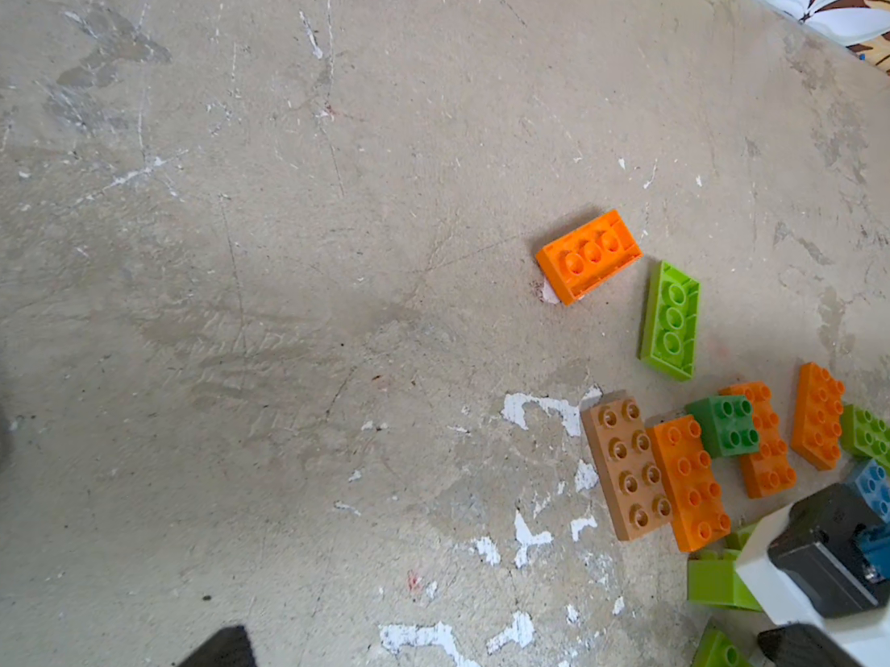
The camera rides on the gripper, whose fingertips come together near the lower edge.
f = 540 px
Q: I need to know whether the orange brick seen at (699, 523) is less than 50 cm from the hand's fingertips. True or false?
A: True.
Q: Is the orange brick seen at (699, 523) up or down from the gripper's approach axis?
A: Down.
